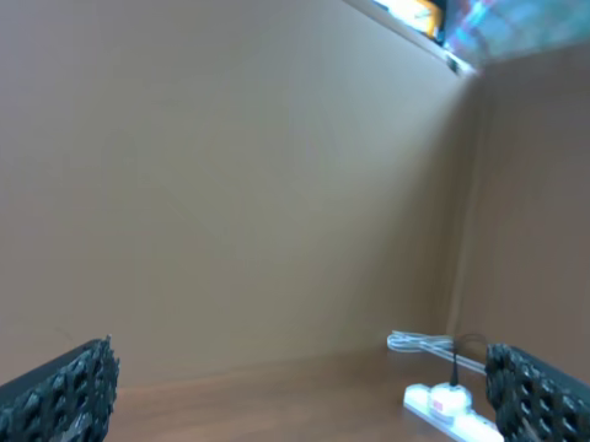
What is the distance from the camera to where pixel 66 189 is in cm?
56.3

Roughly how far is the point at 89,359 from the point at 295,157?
699mm

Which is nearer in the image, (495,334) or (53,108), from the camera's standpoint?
(53,108)

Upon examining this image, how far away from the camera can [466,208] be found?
1.072m

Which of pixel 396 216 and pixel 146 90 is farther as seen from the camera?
pixel 396 216

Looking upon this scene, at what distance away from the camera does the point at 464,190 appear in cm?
108.2

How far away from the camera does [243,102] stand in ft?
2.269

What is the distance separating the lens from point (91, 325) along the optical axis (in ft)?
1.987

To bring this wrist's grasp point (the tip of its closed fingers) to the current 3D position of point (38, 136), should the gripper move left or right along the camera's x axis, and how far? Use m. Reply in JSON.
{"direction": "left", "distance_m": 0.341}

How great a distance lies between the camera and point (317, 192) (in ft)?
2.640

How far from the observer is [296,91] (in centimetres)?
74.7

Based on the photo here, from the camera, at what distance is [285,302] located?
80.1cm

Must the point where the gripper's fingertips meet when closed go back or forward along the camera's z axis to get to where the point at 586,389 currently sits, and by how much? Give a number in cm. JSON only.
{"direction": "back", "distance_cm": 2.7}

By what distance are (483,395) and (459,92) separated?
2.376 ft

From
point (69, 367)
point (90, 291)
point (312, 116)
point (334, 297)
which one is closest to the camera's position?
point (69, 367)

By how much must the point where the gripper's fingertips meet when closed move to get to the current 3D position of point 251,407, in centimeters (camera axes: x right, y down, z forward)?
(-7.1, 26.0, 53.3)

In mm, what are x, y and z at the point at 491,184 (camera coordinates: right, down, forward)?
(508, -94, 1009)

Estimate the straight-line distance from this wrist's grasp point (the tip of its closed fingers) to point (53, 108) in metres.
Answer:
0.581

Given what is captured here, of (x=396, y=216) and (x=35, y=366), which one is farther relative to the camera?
(x=396, y=216)

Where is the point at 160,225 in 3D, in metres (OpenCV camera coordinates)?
(-0.214, 0.007, 0.642)

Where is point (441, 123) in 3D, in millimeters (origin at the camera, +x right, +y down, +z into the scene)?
(372, -247, 992)

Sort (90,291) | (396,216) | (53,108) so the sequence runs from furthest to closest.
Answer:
(396,216) > (90,291) > (53,108)

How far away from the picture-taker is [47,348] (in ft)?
1.893

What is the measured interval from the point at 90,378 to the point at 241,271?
655mm

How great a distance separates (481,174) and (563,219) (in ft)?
0.747

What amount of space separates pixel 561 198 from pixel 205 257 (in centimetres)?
79.3

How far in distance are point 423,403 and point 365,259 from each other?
1.082 feet
